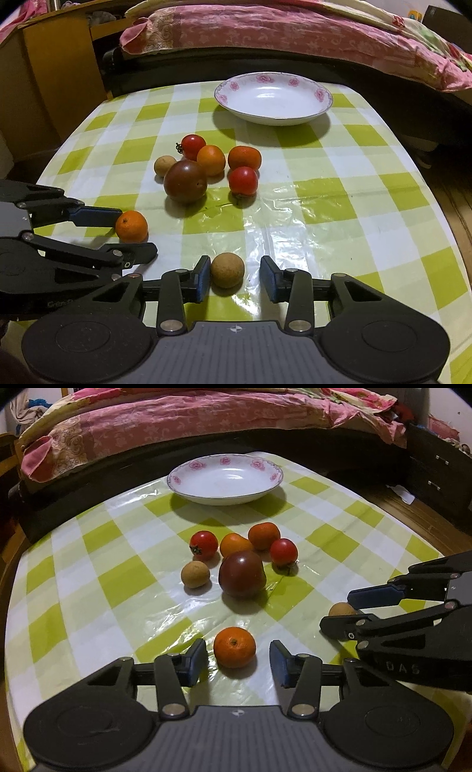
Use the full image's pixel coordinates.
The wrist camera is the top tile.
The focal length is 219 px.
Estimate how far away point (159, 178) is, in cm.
23.4
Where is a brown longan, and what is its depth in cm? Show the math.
Position in the image: (227, 270)
Endpoints: (226, 252), (229, 287)
Apparent size = sqrt((229 - 226)^2 + (287 - 252)^2) = 35 px
Actual size: about 2.6 cm
Distance from the camera = focal length * actual size / apparent size = 219 * 2.6 / 35 = 16.3 cm
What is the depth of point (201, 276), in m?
0.11
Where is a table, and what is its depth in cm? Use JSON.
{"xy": [338, 206], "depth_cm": 19.9}
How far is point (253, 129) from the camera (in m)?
0.29
